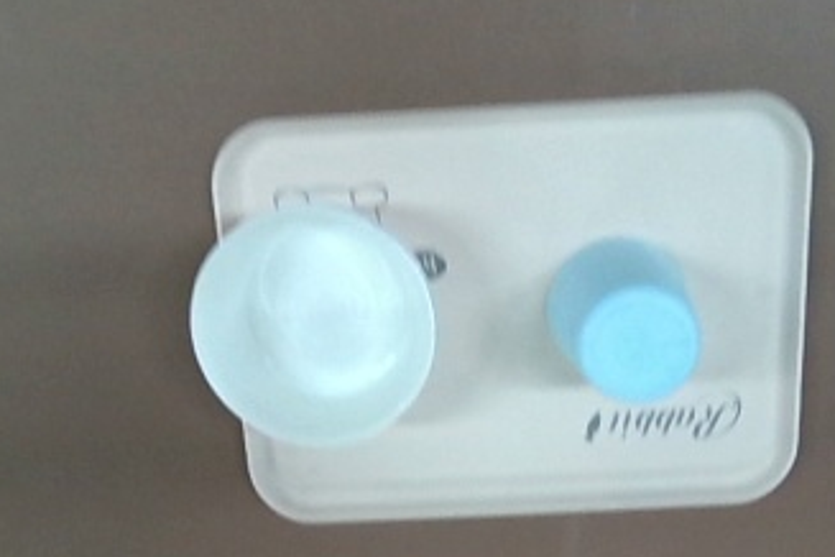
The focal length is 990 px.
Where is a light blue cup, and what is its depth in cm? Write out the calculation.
Location: (624, 320)
Endpoints: (565, 352), (686, 291)
Size in the image = √((686 − 565)² + (352 − 291)²) = 136 px
Physical size ≈ 6.0 cm
Distance = focal length × physical size / size in the image = 990 × 6.0 / 136 = 43.7 cm
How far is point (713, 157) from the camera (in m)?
0.504
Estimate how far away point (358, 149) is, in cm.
50.7
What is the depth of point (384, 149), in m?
0.507
